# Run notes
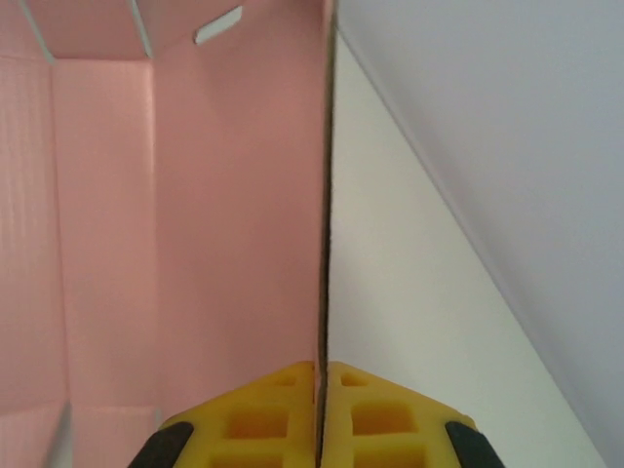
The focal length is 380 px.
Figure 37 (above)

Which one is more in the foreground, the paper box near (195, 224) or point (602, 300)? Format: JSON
{"value": "paper box near (195, 224)"}

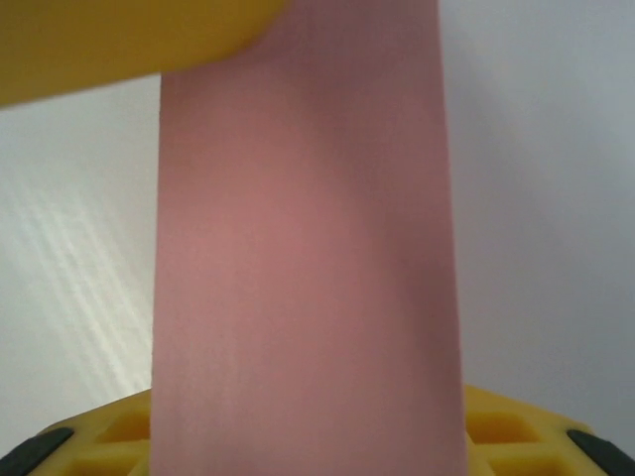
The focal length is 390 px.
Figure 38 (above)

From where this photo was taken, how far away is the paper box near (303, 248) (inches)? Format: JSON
{"value_in": 2.2}

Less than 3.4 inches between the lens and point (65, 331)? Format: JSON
{"value": false}

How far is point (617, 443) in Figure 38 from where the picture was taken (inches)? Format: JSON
{"value_in": 6.1}

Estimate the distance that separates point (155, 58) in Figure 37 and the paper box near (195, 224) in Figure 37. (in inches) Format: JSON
{"value_in": 2.3}

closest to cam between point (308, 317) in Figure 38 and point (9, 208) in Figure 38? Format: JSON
{"value": "point (308, 317) in Figure 38"}

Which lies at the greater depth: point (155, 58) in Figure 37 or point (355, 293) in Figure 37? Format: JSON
{"value": "point (355, 293) in Figure 37"}

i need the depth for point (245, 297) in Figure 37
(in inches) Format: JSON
{"value_in": 4.3}

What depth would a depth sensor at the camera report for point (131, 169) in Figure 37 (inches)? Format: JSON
{"value_in": 5.0}

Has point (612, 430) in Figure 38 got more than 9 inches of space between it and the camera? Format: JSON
{"value": false}

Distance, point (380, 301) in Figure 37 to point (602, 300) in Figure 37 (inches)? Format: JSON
{"value_in": 11.7}

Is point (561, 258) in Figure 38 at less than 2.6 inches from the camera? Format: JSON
{"value": false}

